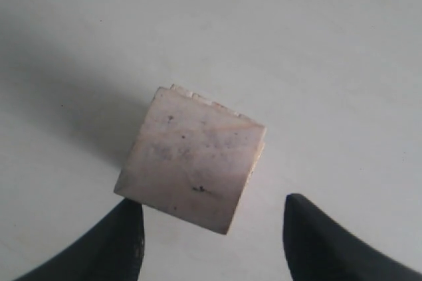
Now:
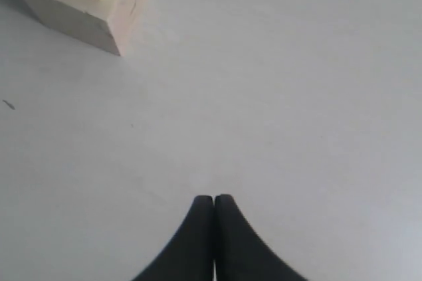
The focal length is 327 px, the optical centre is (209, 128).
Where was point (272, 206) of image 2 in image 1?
out of view
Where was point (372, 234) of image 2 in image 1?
out of view
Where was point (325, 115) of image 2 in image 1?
out of view
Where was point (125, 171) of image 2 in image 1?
out of view
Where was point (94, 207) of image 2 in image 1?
out of view
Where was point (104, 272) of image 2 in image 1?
out of view
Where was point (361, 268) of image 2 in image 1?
out of view
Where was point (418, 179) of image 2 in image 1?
out of view
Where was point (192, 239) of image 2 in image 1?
on the gripper
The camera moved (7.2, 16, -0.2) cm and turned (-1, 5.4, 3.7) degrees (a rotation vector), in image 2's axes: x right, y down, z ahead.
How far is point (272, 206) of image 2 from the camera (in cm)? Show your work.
In image 1: out of view, so can't triangulate
Estimated depth ≈ 33.3 cm
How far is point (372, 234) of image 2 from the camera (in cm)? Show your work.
In image 1: out of view, so can't triangulate
Estimated depth ≈ 34.1 cm
